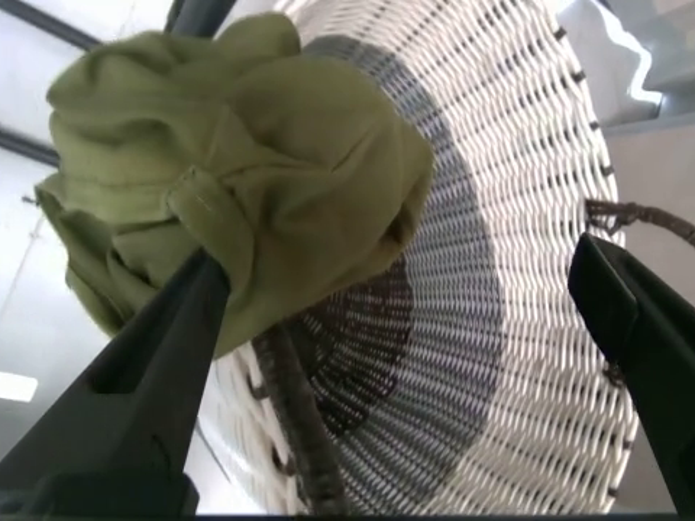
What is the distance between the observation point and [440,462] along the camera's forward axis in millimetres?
481

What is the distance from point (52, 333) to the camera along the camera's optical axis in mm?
562

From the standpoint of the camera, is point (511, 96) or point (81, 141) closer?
point (81, 141)

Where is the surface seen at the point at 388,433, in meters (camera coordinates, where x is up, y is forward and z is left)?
(-0.207, 0.557, -0.049)

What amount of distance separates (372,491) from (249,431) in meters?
0.339

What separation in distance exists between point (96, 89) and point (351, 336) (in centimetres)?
53.3

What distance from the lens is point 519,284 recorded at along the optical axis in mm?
488

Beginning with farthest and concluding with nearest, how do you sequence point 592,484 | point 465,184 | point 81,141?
point 465,184, point 592,484, point 81,141

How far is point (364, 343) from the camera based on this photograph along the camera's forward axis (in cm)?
65.8

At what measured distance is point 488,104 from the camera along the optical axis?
426 millimetres

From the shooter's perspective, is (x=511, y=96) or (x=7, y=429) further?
(x=7, y=429)

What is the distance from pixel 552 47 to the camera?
35.7 cm

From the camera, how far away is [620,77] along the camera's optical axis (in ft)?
3.725

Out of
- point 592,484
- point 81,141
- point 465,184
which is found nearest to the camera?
point 81,141

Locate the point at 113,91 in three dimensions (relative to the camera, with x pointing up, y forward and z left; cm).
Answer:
(6.1, 17.2, 8.5)

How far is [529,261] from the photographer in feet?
1.526

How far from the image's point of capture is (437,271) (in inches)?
22.84

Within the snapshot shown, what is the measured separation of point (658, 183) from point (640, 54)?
36.2 cm

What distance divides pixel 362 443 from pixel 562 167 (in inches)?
15.17

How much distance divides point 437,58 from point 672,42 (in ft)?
3.130

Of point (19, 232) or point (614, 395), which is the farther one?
point (19, 232)

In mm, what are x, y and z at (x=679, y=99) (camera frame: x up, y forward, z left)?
(380, 1056, -782)

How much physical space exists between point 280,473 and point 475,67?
1.208ft
